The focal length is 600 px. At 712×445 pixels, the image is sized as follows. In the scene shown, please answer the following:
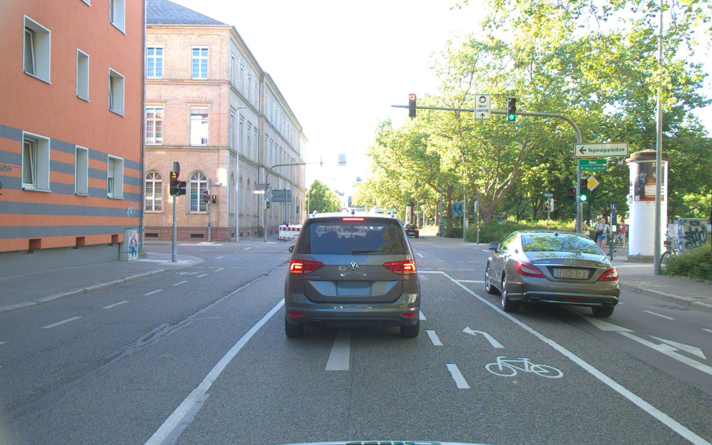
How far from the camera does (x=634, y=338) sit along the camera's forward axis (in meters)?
8.33

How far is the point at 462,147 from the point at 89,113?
32.9m

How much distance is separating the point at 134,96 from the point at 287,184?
46.9 meters

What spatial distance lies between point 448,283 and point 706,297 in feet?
18.7

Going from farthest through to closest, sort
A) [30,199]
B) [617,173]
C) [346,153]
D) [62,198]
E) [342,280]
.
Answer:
[617,173] → [346,153] → [62,198] → [30,199] → [342,280]

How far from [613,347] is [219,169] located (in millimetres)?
34843

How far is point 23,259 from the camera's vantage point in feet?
49.5

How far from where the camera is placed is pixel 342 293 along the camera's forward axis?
723 cm

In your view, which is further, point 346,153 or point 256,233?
point 256,233

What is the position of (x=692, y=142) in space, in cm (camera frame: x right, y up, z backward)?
(2342, 518, -4239)

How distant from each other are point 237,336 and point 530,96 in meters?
44.6

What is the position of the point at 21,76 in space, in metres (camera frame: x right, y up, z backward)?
(-8.27, 3.30, -14.54)

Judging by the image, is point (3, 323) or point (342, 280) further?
point (3, 323)

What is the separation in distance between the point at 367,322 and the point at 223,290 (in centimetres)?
675

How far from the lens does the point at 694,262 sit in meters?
16.5

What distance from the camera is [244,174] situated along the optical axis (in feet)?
150

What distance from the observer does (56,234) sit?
1630cm

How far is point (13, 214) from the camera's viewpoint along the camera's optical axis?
14.2 metres

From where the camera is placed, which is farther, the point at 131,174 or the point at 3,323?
the point at 131,174

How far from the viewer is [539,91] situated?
145 ft

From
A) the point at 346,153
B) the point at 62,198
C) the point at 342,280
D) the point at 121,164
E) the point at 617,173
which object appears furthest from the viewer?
the point at 617,173

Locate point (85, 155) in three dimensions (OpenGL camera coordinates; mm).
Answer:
(-8433, 1845, -18249)

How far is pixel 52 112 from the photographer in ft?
52.9
